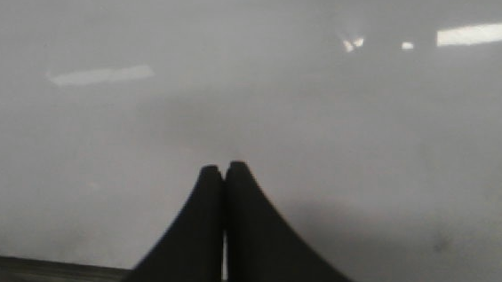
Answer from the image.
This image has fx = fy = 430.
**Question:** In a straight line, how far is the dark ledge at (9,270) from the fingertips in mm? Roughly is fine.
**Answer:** 206

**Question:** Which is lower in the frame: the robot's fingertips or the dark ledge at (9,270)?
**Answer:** the dark ledge at (9,270)

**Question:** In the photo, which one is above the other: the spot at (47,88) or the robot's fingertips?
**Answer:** the spot at (47,88)

